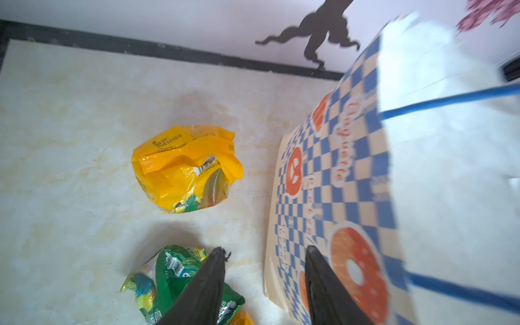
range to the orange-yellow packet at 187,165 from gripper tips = 14.1 cm.
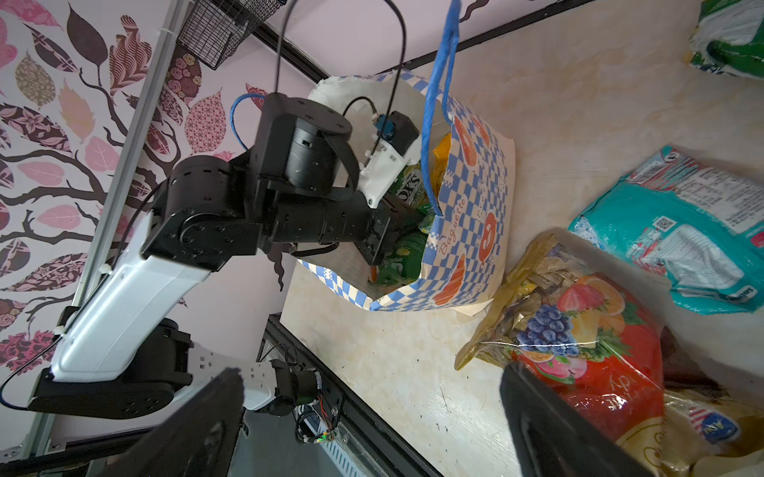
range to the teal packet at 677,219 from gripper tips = 34.9 cm.
